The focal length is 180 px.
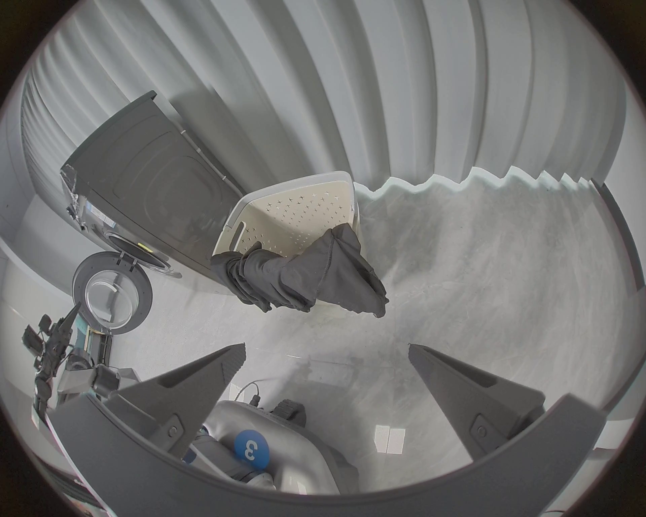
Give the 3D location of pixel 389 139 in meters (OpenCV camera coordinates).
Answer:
(0.267, -0.480, 0.601)

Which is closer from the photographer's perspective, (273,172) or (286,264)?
(286,264)

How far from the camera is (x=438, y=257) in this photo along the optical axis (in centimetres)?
56.0

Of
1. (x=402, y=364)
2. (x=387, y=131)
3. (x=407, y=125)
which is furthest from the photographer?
(x=387, y=131)

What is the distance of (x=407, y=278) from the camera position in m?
0.569

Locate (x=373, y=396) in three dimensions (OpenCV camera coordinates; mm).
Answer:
(151, 418, 432)

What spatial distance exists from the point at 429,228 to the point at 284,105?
0.733 m

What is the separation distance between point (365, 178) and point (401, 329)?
2.117ft

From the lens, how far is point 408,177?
71.5 cm

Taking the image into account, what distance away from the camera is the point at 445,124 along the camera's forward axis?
47.4 centimetres

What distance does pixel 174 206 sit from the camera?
1.474 ft

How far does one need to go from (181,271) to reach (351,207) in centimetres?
66.2

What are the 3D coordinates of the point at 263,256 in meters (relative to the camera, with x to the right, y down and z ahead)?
(-0.142, -0.003, 0.401)

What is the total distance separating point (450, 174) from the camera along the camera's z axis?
2.090ft

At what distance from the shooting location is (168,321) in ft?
3.146

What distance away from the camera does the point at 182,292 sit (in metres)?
1.038

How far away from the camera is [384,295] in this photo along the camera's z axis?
339 mm

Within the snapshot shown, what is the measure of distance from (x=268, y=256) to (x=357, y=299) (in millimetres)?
231

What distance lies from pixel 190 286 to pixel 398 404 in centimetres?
112.6

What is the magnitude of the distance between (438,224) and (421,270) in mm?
221

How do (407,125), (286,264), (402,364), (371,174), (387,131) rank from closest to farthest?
(286,264)
(402,364)
(407,125)
(387,131)
(371,174)

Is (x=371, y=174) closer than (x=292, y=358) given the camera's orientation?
No

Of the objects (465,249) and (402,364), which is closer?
(402,364)
